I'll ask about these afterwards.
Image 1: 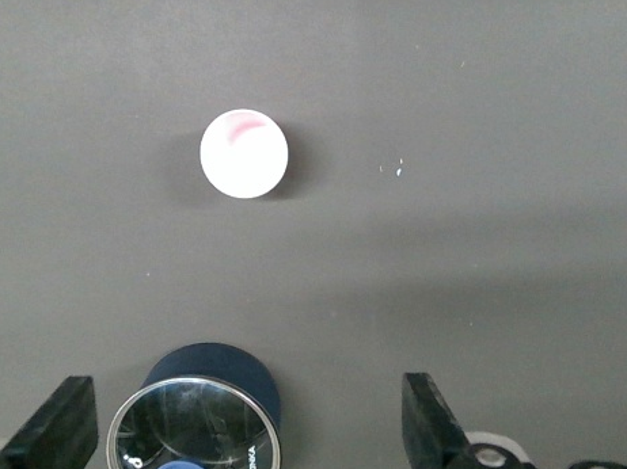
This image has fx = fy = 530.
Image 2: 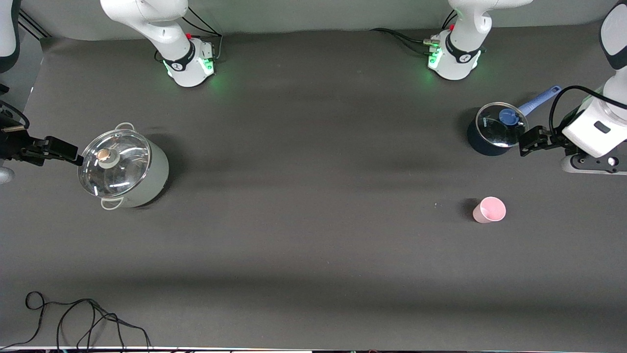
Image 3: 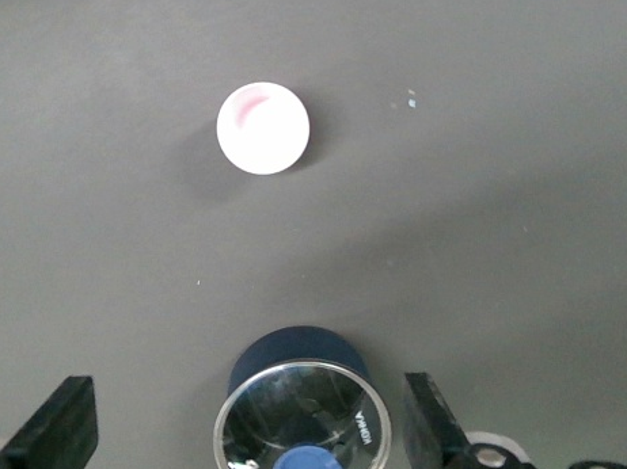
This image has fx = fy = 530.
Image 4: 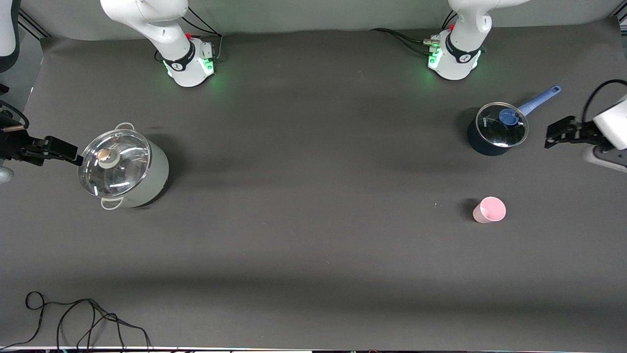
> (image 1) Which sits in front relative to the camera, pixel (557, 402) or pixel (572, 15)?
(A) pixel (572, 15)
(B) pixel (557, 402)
A
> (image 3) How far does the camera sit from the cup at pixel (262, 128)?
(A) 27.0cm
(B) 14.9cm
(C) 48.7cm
C
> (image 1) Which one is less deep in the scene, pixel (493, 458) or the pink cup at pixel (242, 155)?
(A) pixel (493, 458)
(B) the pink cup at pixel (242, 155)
A
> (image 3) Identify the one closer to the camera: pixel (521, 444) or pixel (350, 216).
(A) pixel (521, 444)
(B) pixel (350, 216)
B
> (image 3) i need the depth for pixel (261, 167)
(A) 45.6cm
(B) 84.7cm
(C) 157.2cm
A
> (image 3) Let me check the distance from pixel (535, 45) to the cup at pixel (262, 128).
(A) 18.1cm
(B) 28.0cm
B
